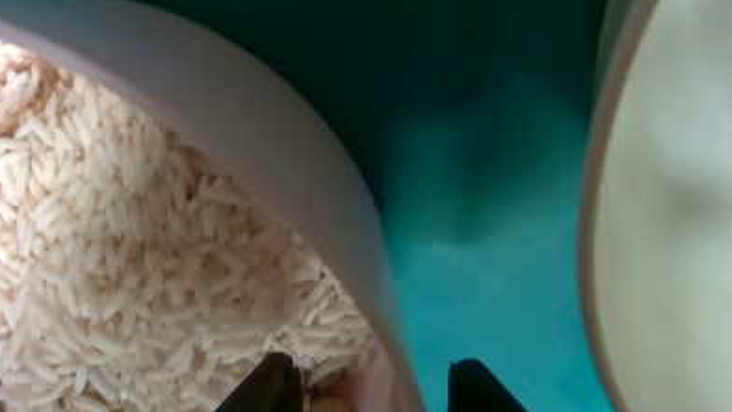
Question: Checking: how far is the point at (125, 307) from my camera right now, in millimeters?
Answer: about 99mm

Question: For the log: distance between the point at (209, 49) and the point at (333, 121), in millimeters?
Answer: about 27mm

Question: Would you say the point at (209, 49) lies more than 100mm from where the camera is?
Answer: no

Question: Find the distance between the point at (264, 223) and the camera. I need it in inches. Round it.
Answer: about 4in

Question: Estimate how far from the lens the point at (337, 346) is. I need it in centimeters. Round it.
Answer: about 11cm

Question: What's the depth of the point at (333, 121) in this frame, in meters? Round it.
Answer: about 0.10m

